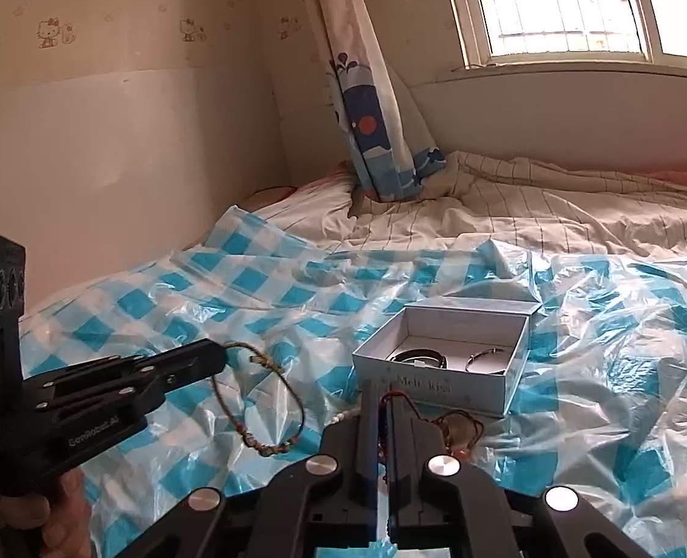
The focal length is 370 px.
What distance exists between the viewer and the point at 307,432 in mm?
373

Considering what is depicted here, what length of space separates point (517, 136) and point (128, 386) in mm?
1199

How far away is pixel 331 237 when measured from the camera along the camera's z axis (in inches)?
37.39

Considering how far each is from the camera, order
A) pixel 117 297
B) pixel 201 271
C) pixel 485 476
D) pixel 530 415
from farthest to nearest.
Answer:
pixel 201 271
pixel 117 297
pixel 530 415
pixel 485 476

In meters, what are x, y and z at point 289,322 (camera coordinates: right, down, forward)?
(-0.088, 0.071, 0.606)

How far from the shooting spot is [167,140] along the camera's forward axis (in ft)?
3.280

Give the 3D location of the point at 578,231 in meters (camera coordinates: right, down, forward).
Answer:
(0.492, -0.109, 0.675)

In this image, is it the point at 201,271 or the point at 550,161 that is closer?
the point at 201,271

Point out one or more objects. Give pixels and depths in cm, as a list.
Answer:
- headboard (77, 167): 76.3 cm
- box (429, 389): 36.9 cm

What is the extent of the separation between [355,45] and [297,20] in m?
0.454

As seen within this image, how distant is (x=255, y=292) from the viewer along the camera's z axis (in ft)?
2.396

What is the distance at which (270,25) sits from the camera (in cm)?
127.0

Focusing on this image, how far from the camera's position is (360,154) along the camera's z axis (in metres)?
1.090

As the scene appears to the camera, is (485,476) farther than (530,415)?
No

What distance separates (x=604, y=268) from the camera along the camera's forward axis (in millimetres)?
529

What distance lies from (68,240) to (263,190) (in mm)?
686

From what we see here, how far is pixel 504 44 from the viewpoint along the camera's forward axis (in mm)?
1122

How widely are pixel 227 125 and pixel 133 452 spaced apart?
113.7cm
